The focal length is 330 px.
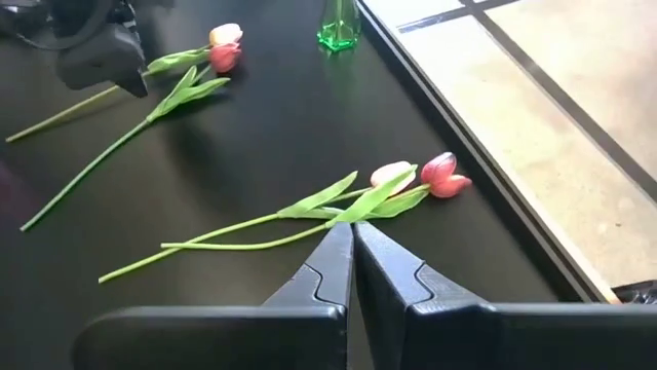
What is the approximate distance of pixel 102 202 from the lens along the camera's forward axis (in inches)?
14.95

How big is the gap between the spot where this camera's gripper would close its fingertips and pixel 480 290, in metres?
0.27

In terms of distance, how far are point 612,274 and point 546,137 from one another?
56.7cm

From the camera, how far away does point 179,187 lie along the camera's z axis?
0.39 meters

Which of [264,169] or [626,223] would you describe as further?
[626,223]

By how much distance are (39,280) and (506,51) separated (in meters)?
1.89

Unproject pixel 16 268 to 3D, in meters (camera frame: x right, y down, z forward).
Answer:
(-0.323, 0.091, 0.346)

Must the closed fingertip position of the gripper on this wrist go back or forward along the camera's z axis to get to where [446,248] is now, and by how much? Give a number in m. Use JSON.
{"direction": "forward", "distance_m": 0.235}

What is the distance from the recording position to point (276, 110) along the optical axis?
435mm

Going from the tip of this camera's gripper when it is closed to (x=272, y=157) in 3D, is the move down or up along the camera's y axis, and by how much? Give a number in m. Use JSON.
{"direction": "up", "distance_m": 0.047}

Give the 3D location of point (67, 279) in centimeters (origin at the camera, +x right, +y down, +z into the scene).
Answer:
(-26.6, 10.0, 34.0)

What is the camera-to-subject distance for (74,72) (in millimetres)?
272

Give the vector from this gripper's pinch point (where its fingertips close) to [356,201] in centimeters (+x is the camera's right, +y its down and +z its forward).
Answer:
(2.1, 0.2, 24.3)

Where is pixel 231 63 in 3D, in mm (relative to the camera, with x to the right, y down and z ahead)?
(-131, -164, 462)

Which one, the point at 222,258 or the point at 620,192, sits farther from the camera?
the point at 620,192

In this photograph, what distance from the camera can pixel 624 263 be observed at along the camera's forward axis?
1.15 metres

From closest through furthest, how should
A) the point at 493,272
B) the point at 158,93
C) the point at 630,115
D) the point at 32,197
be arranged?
the point at 493,272 < the point at 32,197 < the point at 158,93 < the point at 630,115

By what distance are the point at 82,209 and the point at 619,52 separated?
2.18 metres

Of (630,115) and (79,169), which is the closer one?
(79,169)

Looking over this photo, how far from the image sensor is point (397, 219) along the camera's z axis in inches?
14.18

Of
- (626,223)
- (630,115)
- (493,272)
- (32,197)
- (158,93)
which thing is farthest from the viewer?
(630,115)

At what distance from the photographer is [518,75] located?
154.7 cm

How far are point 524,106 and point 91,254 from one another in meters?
1.63

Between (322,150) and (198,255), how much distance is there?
181mm

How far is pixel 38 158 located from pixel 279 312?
51.7cm

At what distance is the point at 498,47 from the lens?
1.63 m

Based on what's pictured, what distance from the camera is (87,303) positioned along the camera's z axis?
1.075ft
